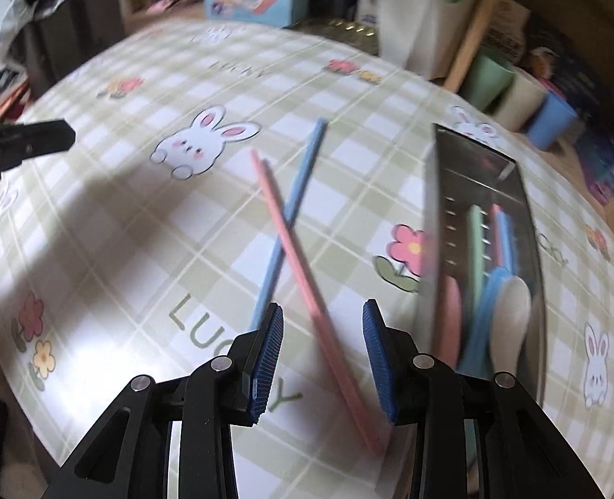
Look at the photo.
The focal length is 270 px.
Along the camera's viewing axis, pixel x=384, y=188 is 212 millimetres out.
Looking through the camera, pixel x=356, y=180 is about 213 millimetres away.
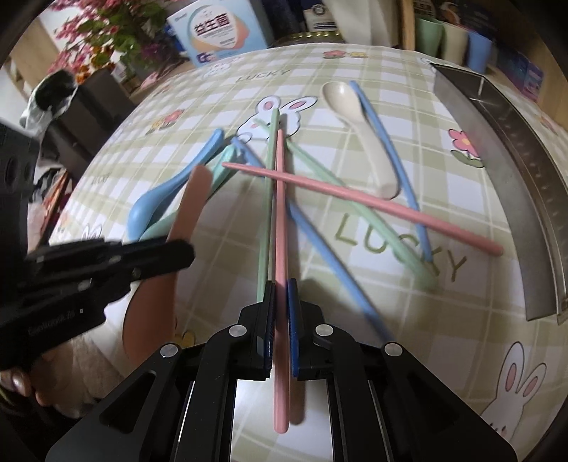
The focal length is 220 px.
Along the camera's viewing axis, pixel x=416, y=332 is 98 millimetres out.
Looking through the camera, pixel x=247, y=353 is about 70 millimetres away.
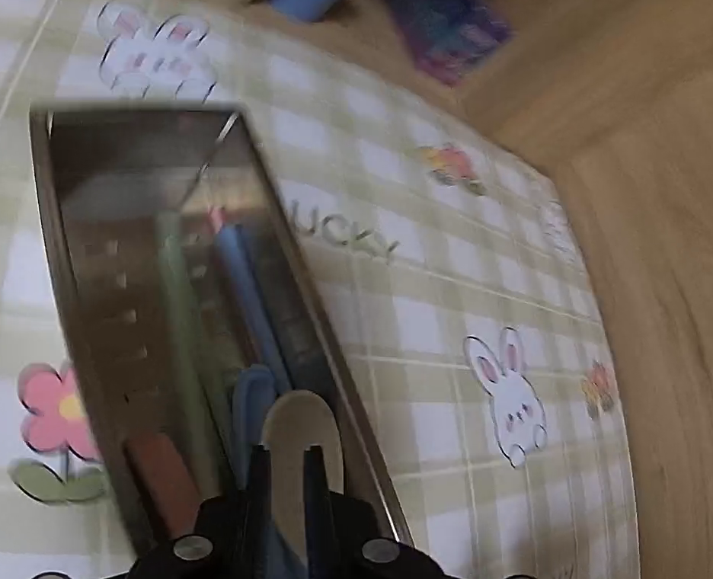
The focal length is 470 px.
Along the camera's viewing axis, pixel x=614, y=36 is 368 millimetres out.
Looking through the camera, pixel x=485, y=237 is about 372 millimetres away.
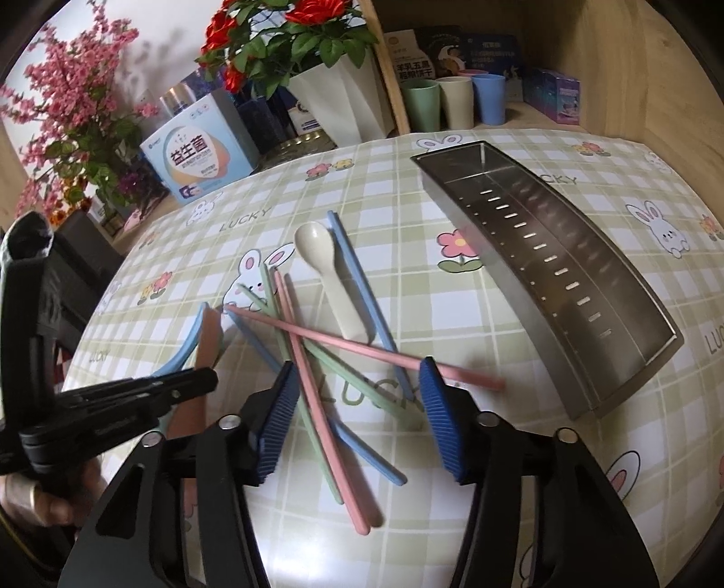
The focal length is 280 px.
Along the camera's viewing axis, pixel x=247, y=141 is 556 millimetres out.
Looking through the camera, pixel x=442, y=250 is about 228 millimetres away.
